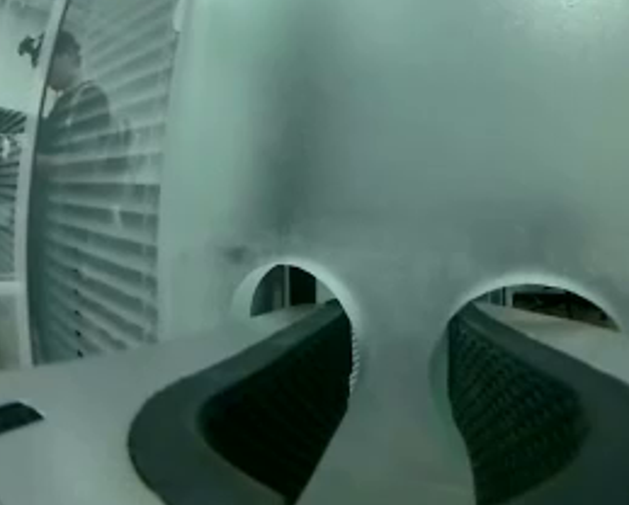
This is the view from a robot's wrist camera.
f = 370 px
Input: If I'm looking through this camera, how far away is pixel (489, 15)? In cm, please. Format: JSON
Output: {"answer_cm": 9.5}
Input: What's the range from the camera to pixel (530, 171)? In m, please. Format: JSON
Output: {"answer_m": 0.102}
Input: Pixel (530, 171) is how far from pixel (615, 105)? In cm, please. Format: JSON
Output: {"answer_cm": 3.6}
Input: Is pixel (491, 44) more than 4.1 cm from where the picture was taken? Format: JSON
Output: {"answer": true}
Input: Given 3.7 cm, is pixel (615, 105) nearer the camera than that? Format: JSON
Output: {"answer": false}
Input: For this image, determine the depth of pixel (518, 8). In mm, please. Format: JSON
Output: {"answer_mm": 89}
